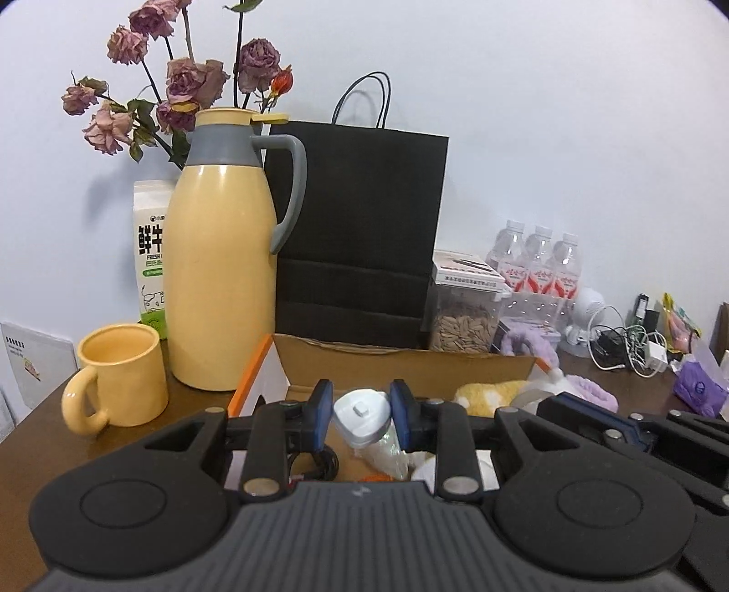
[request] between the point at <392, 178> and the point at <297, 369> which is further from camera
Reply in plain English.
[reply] In this photo, of the point at <392, 178> and the point at <297, 369>, the more distant one is the point at <392, 178>.
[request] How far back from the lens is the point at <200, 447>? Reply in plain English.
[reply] Measured from the camera, the point at <200, 447> is 7.4 cm away.
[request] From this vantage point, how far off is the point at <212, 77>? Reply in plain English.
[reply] The distance between the lens and the point at <212, 77> is 31.2 cm.
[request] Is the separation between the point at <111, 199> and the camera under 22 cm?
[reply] nope
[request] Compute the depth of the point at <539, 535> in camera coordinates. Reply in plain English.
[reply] The range from the camera to the point at <539, 535> is 4.1 cm.
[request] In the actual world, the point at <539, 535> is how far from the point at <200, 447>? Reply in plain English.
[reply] The segment joining the point at <539, 535> and the point at <200, 447> has a length of 7.8 cm.
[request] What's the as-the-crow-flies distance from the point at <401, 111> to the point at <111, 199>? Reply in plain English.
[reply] Between the point at <401, 111> and the point at <111, 199>, the distance is 59.3 cm.
